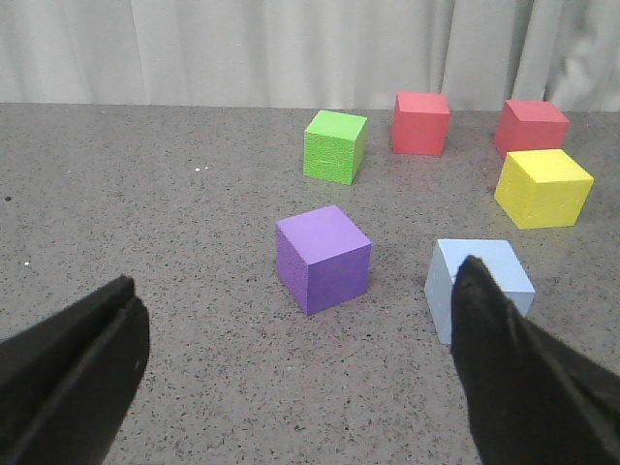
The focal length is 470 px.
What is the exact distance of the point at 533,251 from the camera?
1.556 feet

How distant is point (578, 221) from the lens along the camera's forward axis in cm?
51.5

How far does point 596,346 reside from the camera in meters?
0.383

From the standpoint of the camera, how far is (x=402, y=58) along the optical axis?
692 mm

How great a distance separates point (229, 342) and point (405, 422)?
14.5 cm

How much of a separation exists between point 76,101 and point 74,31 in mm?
106

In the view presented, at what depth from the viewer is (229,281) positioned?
431 mm

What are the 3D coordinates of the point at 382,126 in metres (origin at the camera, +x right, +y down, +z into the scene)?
(0.103, -0.122, 0.687)

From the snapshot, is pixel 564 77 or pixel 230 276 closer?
pixel 230 276

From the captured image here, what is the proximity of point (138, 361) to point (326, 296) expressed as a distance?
1.009 ft

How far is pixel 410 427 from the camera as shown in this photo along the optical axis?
325 millimetres

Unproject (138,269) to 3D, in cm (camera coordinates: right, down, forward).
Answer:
(-16.0, 5.4, 44.1)

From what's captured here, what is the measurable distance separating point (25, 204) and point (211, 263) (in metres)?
0.231

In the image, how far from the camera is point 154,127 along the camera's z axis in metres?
0.669

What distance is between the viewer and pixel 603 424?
0.212 feet

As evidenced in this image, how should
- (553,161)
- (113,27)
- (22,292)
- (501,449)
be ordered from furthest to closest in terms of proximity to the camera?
(113,27) > (553,161) > (22,292) > (501,449)

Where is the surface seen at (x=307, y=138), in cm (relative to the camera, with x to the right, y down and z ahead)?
(-0.4, -8.4, 54.4)

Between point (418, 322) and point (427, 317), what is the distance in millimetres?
10

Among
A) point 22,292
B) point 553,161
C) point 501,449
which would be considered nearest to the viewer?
point 501,449

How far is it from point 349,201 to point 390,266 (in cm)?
11.2

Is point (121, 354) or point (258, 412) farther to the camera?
point (258, 412)

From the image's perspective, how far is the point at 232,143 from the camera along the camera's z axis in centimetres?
63.8

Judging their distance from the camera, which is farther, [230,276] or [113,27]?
[113,27]
